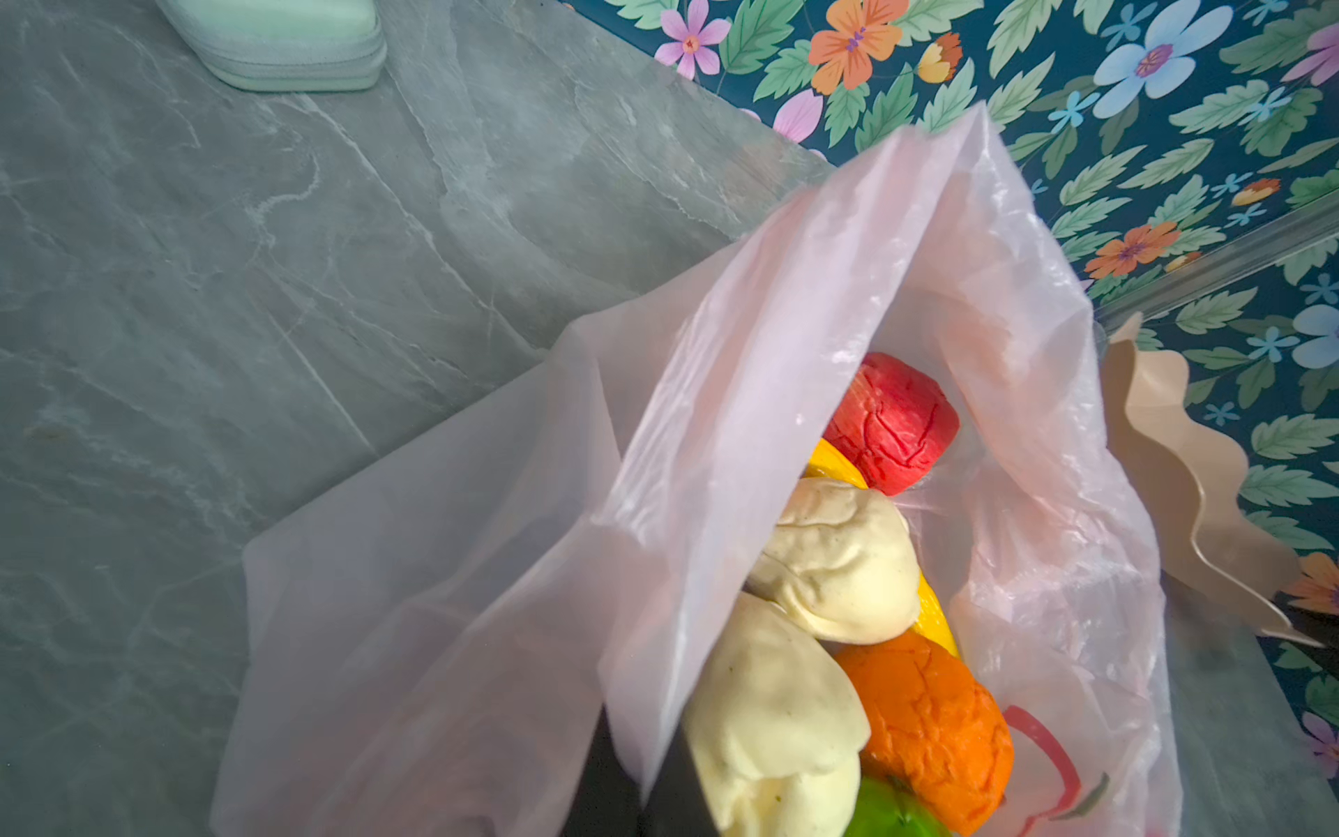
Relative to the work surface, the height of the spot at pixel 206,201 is 0 mm.
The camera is 184 mm above the work surface.
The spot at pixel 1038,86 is 118 mm above the work surface.
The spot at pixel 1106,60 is 156 mm above the work surface.
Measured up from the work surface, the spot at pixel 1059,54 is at 140 mm.
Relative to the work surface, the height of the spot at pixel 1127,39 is 171 mm.
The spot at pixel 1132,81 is 158 mm above the work surface.
